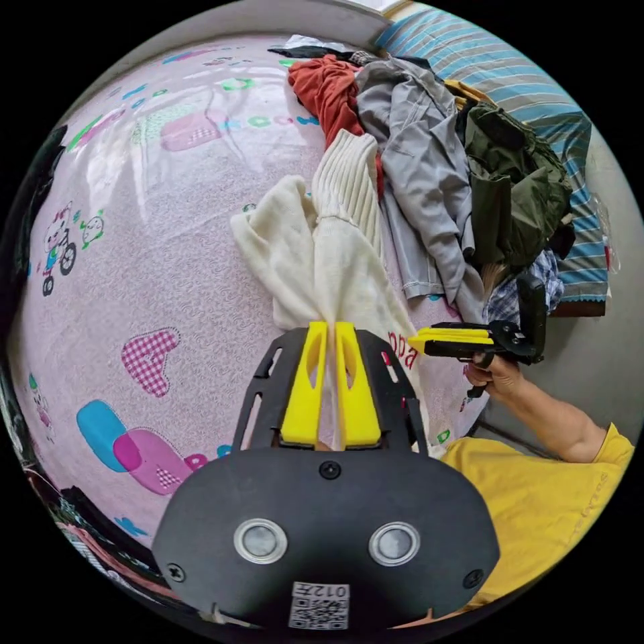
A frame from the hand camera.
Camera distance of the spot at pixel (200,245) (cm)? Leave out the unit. 22.1
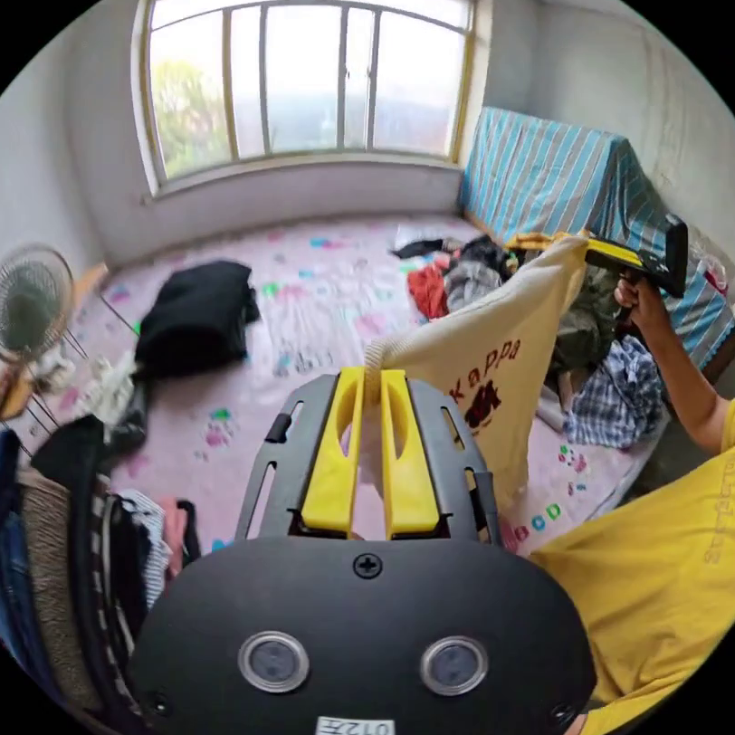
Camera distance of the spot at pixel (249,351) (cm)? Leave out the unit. 102.5
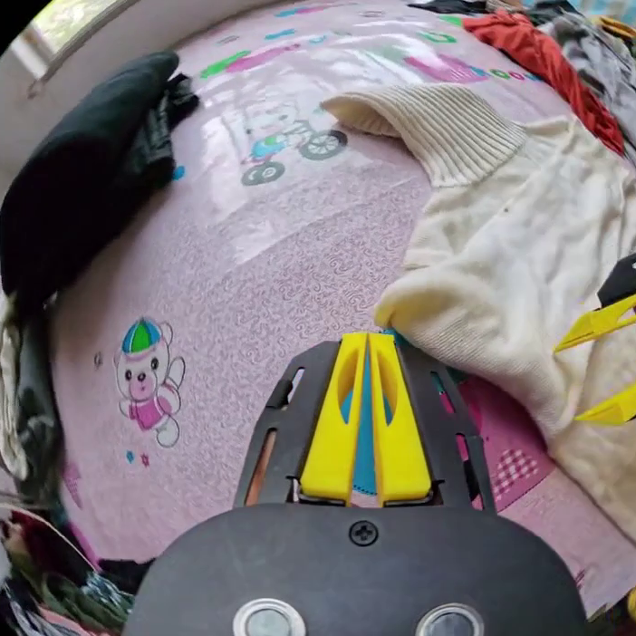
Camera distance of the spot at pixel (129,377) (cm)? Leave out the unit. 29.6
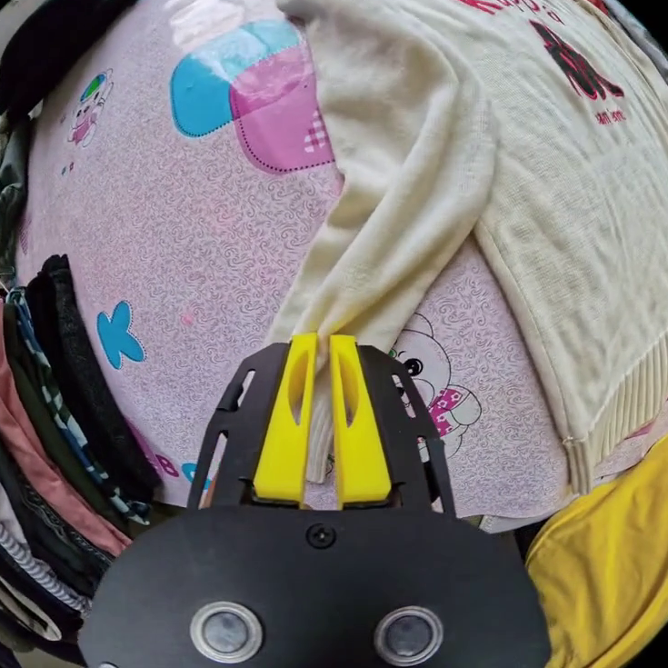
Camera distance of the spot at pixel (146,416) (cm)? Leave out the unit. 32.3
